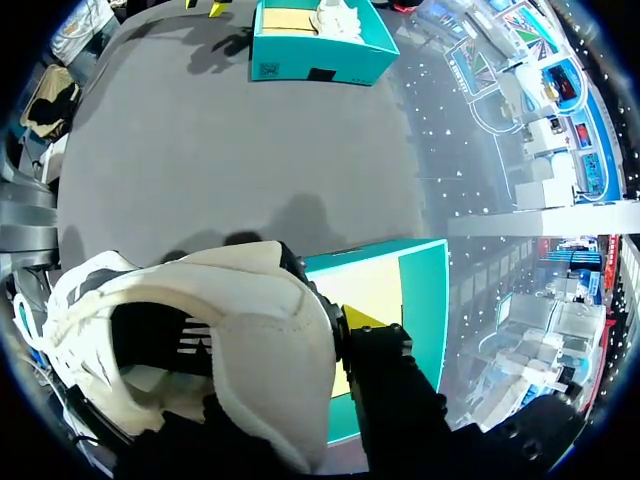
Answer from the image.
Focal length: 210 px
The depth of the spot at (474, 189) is 544 mm.
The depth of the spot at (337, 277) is 405 mm.
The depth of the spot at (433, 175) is 491 mm.
